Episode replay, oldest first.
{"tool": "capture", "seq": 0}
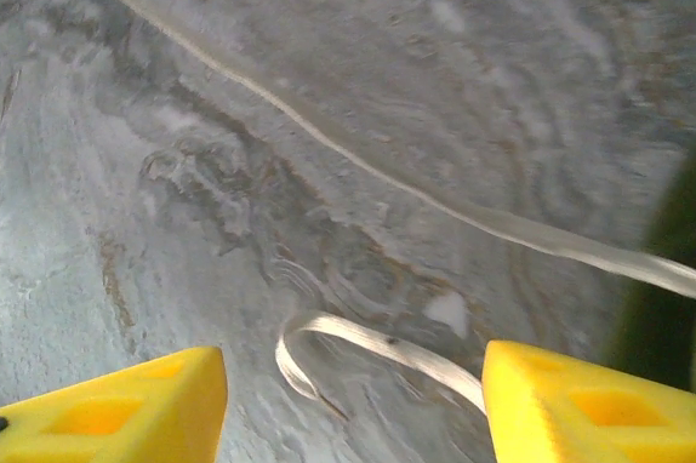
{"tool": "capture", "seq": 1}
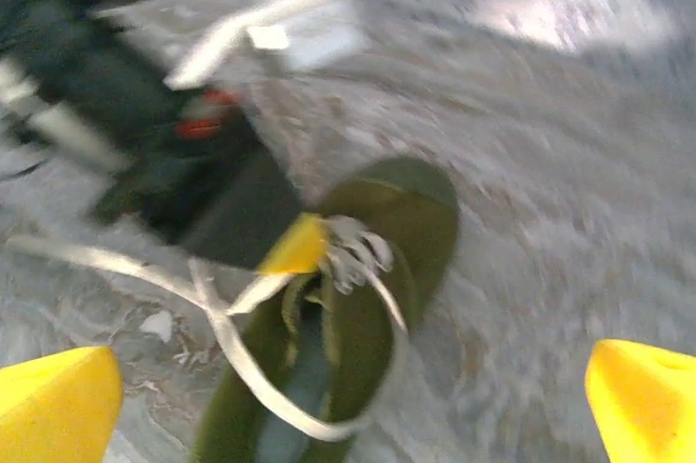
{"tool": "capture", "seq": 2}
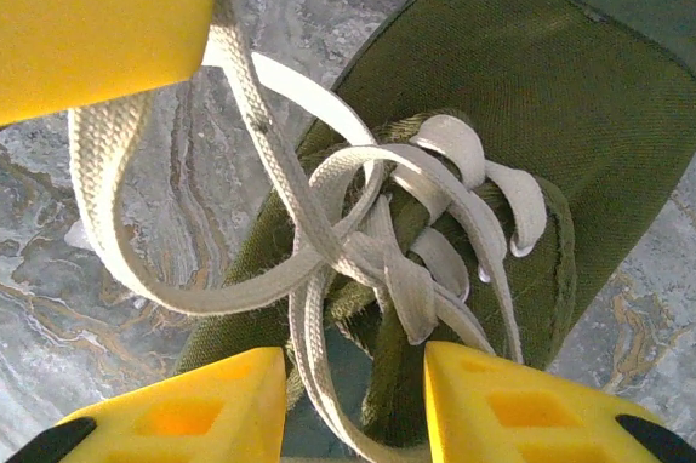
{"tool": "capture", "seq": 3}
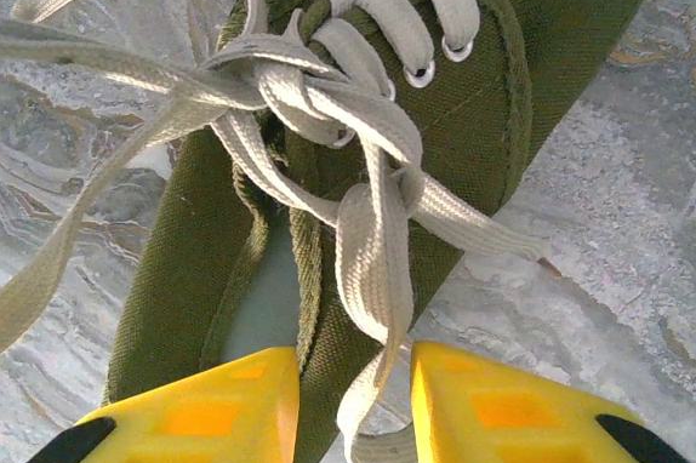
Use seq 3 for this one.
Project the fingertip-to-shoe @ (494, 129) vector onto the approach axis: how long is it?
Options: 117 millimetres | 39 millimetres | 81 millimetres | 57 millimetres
39 millimetres
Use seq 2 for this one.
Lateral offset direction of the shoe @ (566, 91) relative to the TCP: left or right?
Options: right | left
right
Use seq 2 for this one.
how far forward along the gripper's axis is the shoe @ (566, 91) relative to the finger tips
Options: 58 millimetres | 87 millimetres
58 millimetres
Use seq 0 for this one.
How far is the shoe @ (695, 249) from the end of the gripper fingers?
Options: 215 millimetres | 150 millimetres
150 millimetres
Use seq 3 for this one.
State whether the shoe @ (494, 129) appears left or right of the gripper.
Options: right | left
right
